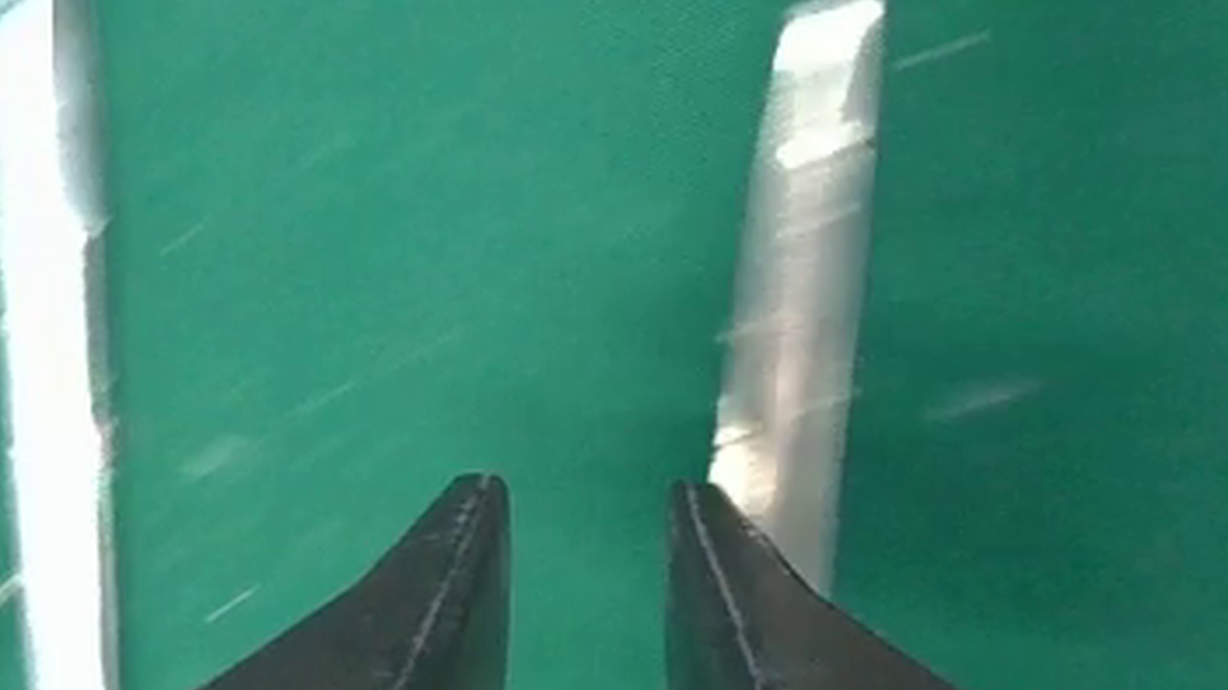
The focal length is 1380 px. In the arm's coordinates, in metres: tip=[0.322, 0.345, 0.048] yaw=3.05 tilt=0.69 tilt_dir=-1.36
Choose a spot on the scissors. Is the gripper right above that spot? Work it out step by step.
Scissors: at (792, 341)
Spot straight below the gripper: (627, 406)
Gap right in the picture ≈ 0.021 m
Gap up in the picture ≈ 0.010 m
Picture right, in the arm's axes = (cos(yaw), sin(yaw)) = (cos(3.05), sin(3.05)) = (-0.996, 0.091)
Picture up, in the arm's axes = (-sin(yaw), cos(yaw)) = (-0.091, -0.996)
Move = gap right × picture right + gap up × picture up = 0.021 × (-0.996, 0.091) + 0.010 × (-0.091, -0.996) = (-0.022, -0.008) m
Goal = tip + move = (0.322, 0.345) + (-0.022, -0.008) = (0.300, 0.337) m
Distance to move = √((-0.022)² + (-0.008)²) = 0.023 m
Lined up (within 0.02 m)? 0.023 ≥ 0.02, so no
